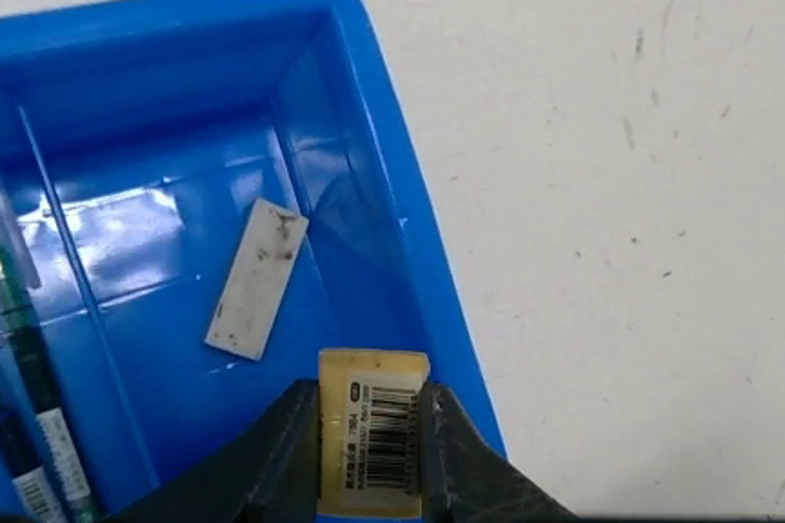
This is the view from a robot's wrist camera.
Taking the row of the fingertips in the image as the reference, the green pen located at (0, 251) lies above it.
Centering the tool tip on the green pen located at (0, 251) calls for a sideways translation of 122 mm left.
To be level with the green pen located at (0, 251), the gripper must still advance 77 mm.
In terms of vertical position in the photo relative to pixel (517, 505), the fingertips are further up.
